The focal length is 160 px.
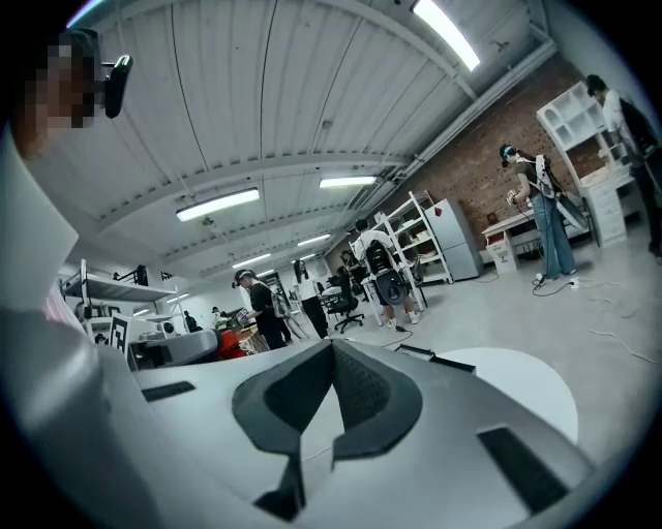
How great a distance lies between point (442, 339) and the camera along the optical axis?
135.4 centimetres

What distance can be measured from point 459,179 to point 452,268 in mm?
1775

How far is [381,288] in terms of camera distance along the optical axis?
1.954 meters

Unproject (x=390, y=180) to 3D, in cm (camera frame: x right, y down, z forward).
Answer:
(140.1, -197.8, 338.8)

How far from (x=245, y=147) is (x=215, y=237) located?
2.466 meters

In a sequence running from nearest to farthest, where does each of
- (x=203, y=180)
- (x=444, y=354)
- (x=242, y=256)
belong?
(x=444, y=354)
(x=203, y=180)
(x=242, y=256)

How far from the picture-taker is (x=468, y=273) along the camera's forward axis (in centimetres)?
232.4

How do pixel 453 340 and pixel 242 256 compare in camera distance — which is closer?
pixel 453 340

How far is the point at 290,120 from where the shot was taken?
1477 millimetres

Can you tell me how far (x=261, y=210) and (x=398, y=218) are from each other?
346.7 cm

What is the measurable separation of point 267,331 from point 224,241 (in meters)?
2.656

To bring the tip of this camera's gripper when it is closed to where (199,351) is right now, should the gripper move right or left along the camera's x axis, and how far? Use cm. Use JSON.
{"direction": "left", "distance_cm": 13.7}

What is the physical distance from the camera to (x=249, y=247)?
14.775ft

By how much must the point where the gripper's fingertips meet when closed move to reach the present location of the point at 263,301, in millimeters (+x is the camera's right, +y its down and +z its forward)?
(-827, 420, 1662)

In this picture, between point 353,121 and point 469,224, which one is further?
point 469,224

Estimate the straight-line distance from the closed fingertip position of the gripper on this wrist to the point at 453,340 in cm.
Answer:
182.6

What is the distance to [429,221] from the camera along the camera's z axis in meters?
2.725

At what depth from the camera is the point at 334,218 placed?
4.949 metres

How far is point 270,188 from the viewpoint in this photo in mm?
2599

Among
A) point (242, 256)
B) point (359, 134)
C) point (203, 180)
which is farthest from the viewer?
point (242, 256)

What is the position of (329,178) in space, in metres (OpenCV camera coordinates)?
(-0.048, -1.413, 2.438)

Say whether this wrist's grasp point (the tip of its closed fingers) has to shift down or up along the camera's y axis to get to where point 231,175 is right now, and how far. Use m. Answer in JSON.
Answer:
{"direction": "up", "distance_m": 1.195}

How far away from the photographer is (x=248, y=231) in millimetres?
3502

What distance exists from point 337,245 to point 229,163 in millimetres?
4228

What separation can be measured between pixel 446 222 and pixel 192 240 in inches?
205.43

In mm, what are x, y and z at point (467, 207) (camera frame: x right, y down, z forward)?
(2668, -1092, 2432)

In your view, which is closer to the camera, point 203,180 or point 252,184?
point 203,180
